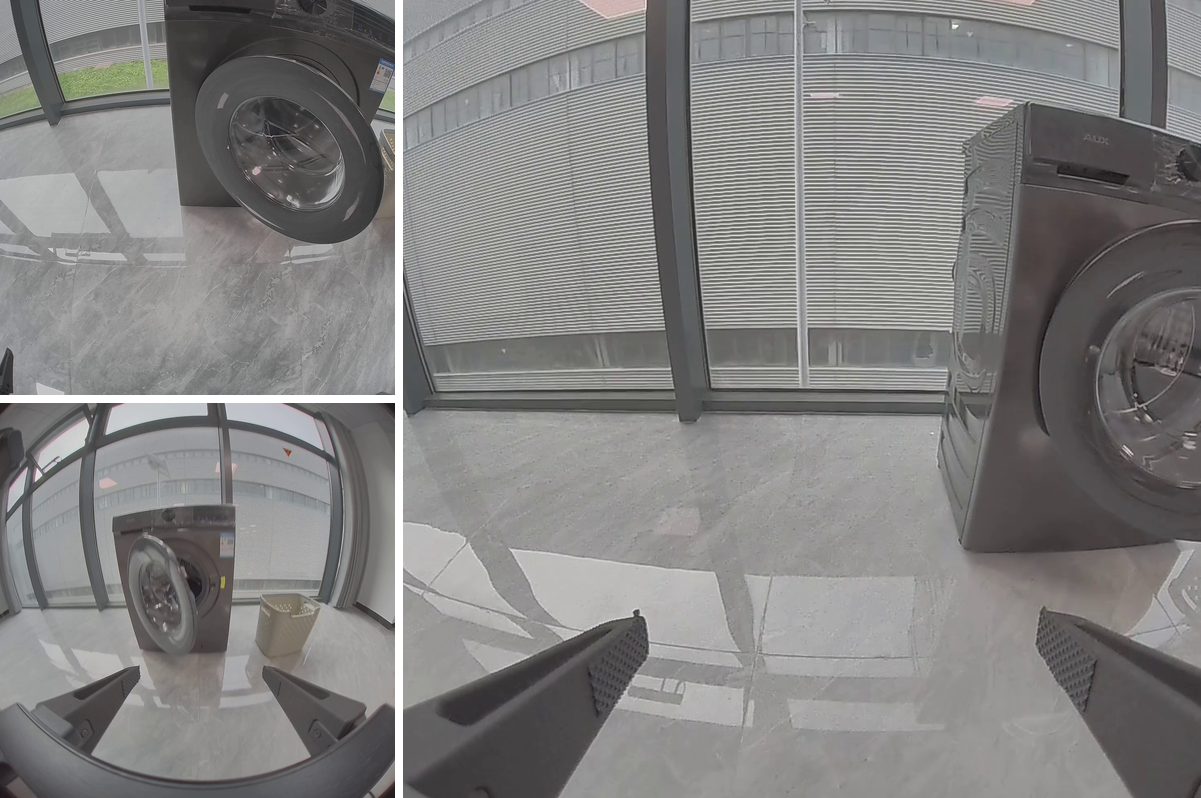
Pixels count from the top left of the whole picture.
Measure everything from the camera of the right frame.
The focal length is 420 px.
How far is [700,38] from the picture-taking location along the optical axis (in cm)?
105.5

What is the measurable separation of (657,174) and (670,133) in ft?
0.40

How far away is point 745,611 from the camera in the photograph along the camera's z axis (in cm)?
72.5

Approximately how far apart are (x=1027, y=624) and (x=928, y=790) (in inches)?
13.88

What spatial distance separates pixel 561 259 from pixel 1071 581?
1785mm

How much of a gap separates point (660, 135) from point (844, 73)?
572mm

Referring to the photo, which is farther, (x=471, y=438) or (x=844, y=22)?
(x=471, y=438)

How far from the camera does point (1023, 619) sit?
652 mm

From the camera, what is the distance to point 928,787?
1.371 ft

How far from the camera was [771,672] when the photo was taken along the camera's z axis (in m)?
0.61

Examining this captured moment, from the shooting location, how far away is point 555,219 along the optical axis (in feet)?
4.28

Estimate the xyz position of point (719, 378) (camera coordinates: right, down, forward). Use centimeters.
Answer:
(-30.2, -7.5, 154.0)

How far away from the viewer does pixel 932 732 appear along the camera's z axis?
19.44 inches

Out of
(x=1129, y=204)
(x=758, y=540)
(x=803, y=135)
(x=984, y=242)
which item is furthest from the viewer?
(x=803, y=135)

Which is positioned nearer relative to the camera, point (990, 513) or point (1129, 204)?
point (1129, 204)

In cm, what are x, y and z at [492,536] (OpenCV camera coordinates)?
(-78.7, 33.9, 89.9)

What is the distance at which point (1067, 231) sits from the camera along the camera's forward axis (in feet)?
1.74

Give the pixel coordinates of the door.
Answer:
[1198,377]
